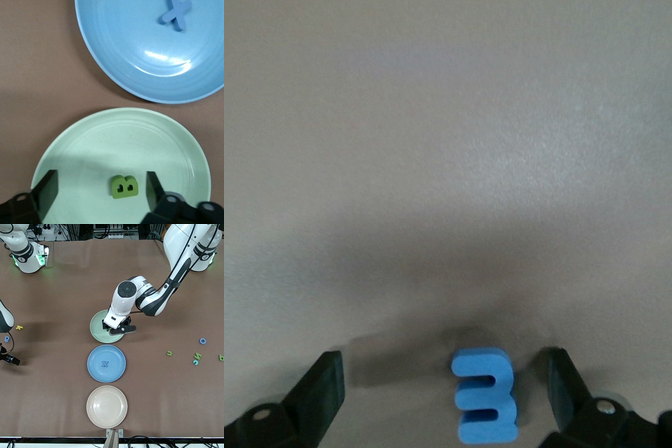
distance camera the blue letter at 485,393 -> 14.4 cm or so.
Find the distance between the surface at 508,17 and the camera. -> 13.9 cm or so.
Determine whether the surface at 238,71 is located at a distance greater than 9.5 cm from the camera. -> Yes
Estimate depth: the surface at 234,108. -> Estimated at 15.3 cm.
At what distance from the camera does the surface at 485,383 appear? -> Maybe 14.7 cm.
